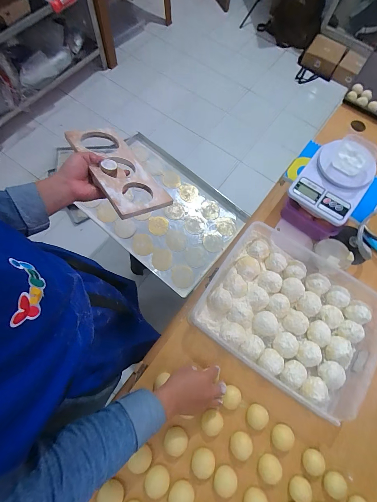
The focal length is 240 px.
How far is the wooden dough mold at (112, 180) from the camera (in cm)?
50.1
